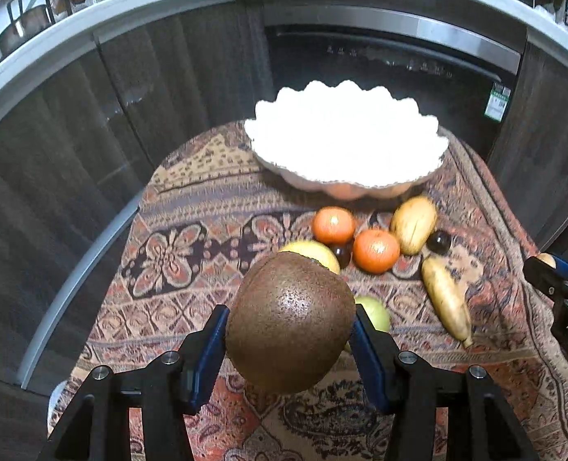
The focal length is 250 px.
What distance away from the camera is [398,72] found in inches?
17.01

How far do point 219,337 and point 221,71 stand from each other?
0.607 meters

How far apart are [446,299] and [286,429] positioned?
0.615 ft

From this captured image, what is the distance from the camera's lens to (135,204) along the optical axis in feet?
1.495

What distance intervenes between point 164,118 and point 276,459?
565 millimetres

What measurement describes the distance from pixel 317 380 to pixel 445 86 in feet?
1.900

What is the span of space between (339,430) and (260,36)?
770 millimetres

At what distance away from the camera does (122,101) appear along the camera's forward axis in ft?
1.113

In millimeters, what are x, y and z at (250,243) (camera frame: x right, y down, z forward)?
(-38, 15, 288)

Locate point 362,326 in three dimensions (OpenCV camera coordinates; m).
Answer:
(0.033, 0.039, 0.095)

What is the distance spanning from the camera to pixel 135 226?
1.075 feet

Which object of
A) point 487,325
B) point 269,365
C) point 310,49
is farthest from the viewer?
point 310,49

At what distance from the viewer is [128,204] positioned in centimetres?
44.2

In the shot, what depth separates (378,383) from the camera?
0.065 meters

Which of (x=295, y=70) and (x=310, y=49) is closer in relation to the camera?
(x=310, y=49)

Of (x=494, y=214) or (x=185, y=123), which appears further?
(x=185, y=123)

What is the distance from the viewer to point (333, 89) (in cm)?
40.4

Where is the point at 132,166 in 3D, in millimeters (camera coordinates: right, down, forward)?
(-296, -129, 419)

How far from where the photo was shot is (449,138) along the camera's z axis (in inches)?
15.31

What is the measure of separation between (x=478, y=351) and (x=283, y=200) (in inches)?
11.48

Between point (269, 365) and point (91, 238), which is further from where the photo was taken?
point (91, 238)

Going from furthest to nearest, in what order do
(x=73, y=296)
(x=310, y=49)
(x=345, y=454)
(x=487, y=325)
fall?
(x=310, y=49) → (x=73, y=296) → (x=487, y=325) → (x=345, y=454)

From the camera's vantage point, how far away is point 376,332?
9.0 centimetres
